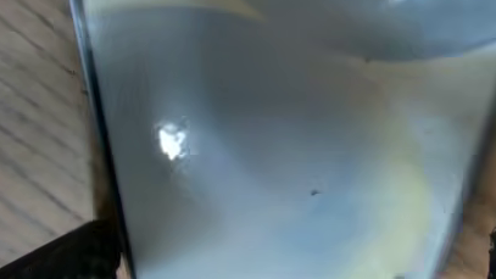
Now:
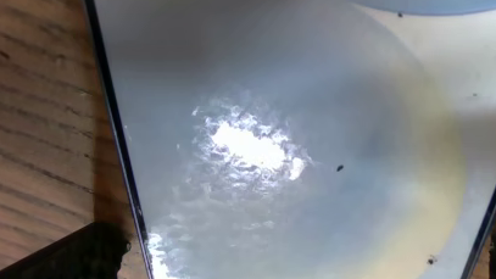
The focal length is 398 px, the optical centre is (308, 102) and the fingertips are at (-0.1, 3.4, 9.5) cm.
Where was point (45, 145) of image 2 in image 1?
[45, 151]
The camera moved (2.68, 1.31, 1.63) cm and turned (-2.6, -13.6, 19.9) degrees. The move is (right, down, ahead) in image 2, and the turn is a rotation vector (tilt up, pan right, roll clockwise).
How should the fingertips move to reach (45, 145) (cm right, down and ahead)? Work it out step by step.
Same point in image 1: (45, 151)
Lens distortion: small
Without the rotation = (45, 151) rotated by (2.6, 13.6, -19.9) degrees = (189, 190)
Parallax in x = 189 − 45 = 144 px
Pixels from centre = 189 − 308 = -119 px
Depth = (focal length × move right − pixels from centre × move ahead) / parallax = (398 × 2.68 − (-119) × 1.63) / 144 = (1066.64 − (-193.97)) / 144 = 1260.61 / 144 = 8.8 cm
Right of the camera = (x − centre x) × depth / focal length = (45 − 308) × 8.8 / 398 = -5.8 cm
Down from the camera = (y − centre y) × depth / focal length = (145 − 102) × 8.8 / 398 = 1.0 cm
Offset = (right, down, depth) − fingertips = (-5.8, 1.0, 8.8) − (-0.1, 3.4, 9.5) = (-5.7, -2.4, -0.7) cm
Between the fingers? no
